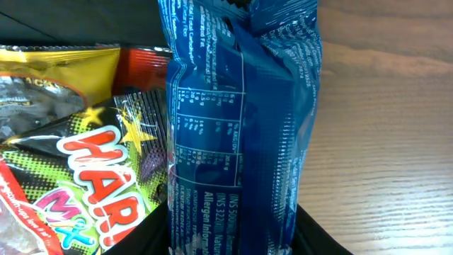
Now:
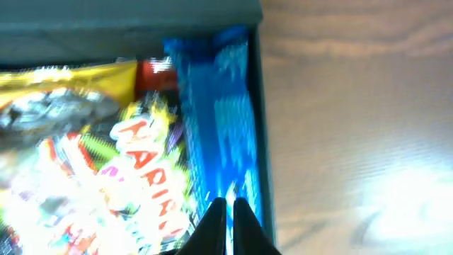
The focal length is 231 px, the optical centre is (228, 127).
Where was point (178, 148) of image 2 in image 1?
[155, 177]
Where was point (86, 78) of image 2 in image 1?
[46, 63]
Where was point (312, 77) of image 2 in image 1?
[349, 93]
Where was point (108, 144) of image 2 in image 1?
[52, 162]
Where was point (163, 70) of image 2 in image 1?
[157, 62]
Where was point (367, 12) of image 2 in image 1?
[430, 17]
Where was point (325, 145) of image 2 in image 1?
[354, 181]
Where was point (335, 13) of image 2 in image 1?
[388, 14]
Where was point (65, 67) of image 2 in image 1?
[19, 46]
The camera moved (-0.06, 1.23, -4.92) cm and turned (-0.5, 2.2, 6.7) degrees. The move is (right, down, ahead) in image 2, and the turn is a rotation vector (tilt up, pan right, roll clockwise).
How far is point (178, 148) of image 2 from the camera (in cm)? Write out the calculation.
In image 1: (155, 177)
Lens distortion: small
Corrected for the turn = (155, 177) rotated by (0.5, -2.2, -6.7) degrees = (152, 184)
Parallax in y = 184 - 148 = 36 px
Pixels from centre = 184 - 127 = 57 px
Depth = (focal length * move down - pixels from centre * move ahead) / parallax = (231 * 1.23 - 57 * (-4.92)) / 36 = (284.13 - (-280.44)) / 36 = 564.57 / 36 = 15.7 cm
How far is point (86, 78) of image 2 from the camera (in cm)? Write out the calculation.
In image 1: (46, 63)
Lens distortion: small
Corrected for the turn = (46, 63) rotated by (0.5, -2.2, -6.7) degrees = (24, 82)
Parallax in x = 24 - 86 = -62 px
Pixels from centre = 24 - 228 = -204 px
Depth = (focal length * move right - pixels from centre * move ahead) / parallax = (231 * (-0.06) - (-204) * (-4.92)) / (-62) = (-13.86 - 1003.68) / (-62) = -1017.54 / (-62) = 16.4 cm
